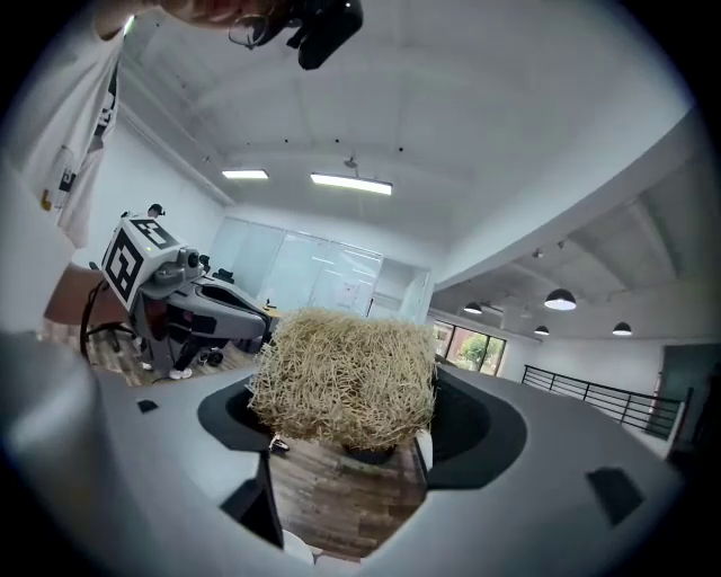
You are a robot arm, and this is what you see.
In this picture, how far from the camera is pixel <344, 167>, in metres? Leave out the unit.
=> 2.65
Is it pixel <319, 285> or pixel <493, 275> that's farther from the camera?
=> pixel <493, 275>
Depth reading at pixel <215, 174>, in metres? Leave out the unit.
=> 3.11
